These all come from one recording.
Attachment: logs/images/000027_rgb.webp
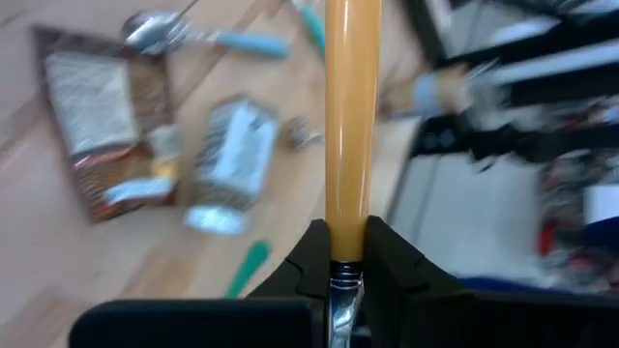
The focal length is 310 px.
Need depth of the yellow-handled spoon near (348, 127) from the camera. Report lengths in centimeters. It's 9.8 centimetres away.
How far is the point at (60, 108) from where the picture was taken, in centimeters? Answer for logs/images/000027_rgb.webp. Roughly 18.7 centimetres from the viewpoint.
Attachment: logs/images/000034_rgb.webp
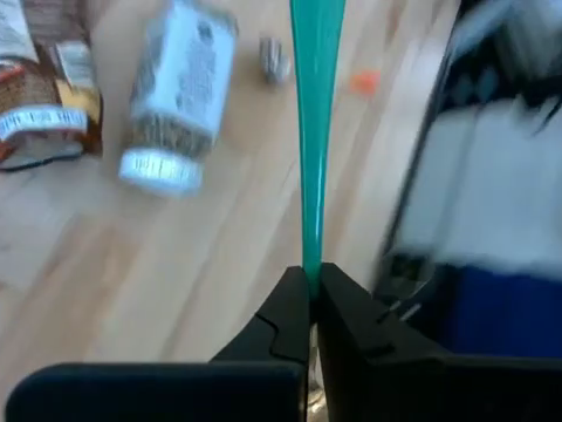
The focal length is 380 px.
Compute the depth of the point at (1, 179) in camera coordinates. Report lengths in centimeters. The depth is 18.0 centimetres.
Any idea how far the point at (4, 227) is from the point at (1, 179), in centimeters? About 2.3 centimetres.
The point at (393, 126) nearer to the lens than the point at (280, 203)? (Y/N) N.
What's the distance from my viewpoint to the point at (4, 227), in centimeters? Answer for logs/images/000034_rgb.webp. Its depth is about 18.0 centimetres.
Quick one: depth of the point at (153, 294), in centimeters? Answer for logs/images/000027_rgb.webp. Approximately 22.8 centimetres.
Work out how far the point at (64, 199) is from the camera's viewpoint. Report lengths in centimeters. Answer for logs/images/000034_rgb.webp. Estimated at 19.8 centimetres.
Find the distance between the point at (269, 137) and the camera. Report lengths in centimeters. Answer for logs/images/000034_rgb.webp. Close to 29.4 centimetres.
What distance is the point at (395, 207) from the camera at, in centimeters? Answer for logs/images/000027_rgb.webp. It's roughly 49.4 centimetres from the lens.
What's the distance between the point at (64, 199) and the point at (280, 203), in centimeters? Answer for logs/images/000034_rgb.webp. That's roughly 15.4 centimetres.
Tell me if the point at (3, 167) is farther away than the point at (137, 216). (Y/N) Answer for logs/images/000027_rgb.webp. N.
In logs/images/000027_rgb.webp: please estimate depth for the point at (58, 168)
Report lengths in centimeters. Approximately 19.0 centimetres.
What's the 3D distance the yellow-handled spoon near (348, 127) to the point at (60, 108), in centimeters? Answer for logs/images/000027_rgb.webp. Roughly 18.8 centimetres in a straight line.
